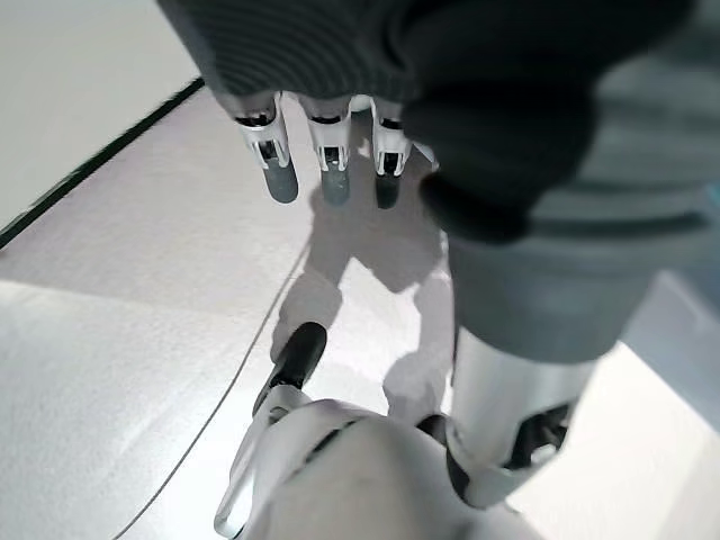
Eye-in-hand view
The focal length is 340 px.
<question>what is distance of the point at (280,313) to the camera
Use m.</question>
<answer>Around 0.709 meters.</answer>
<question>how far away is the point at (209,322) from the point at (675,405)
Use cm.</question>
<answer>Approximately 118.3 centimeters.</answer>
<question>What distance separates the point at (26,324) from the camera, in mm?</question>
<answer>About 610 millimeters.</answer>
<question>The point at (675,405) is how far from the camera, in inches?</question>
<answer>It's roughly 36.2 inches from the lens.</answer>
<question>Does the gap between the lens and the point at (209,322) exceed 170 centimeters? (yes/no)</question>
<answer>No.</answer>
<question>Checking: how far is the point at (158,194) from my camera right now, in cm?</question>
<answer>67.1 centimeters, roughly.</answer>
